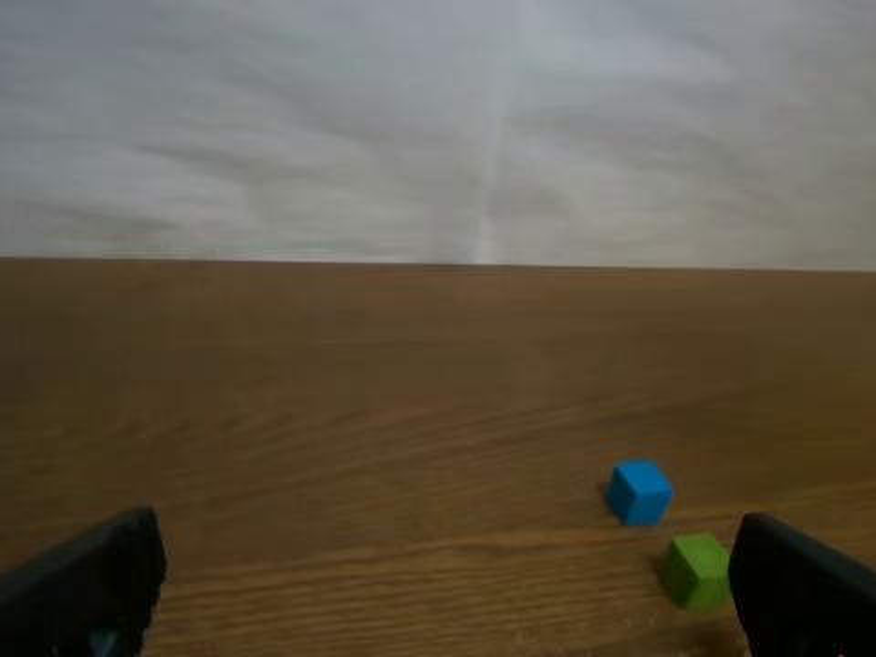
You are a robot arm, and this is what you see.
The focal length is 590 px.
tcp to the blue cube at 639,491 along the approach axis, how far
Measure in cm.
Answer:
about 20.6 cm
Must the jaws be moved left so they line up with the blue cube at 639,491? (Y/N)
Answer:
N
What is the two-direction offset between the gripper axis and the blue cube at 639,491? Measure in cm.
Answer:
10.5 cm to the right / 16.8 cm down
